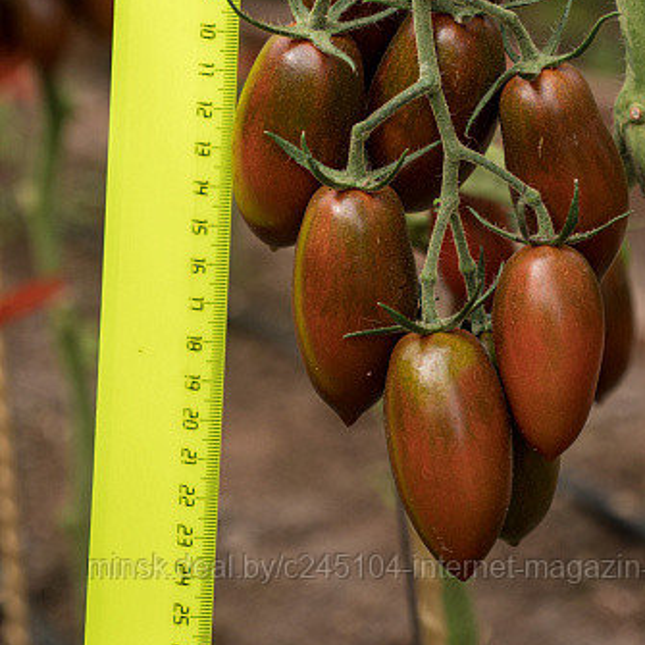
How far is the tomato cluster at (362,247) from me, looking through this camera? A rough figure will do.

46 centimetres

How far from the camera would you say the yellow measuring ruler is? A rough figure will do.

51 centimetres

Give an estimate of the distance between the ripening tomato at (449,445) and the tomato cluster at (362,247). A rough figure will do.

5 centimetres

